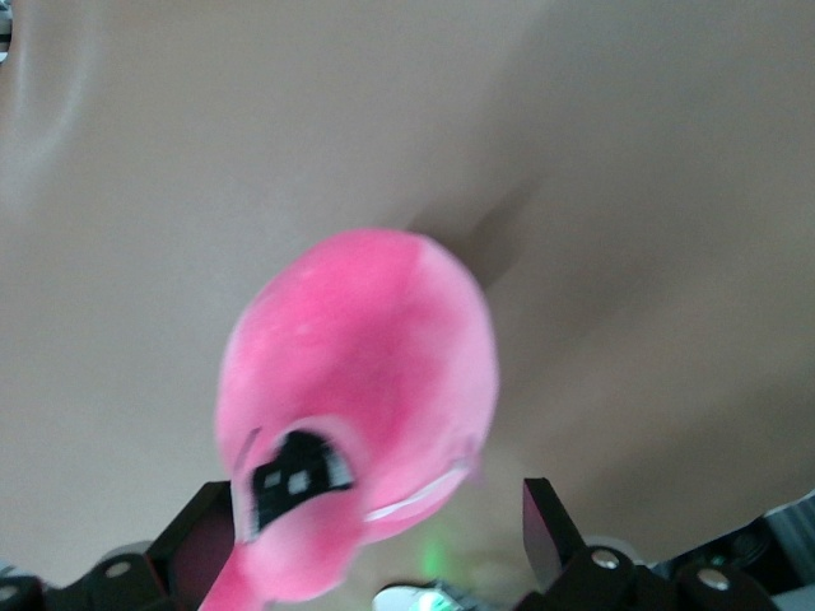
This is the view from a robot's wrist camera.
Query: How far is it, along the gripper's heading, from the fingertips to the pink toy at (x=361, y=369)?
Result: around 4.3 in
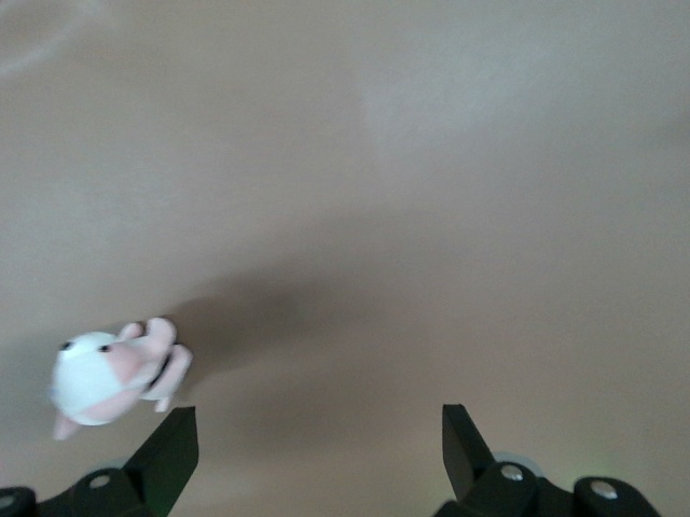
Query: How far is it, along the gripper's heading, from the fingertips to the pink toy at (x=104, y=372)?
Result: around 12.5 in
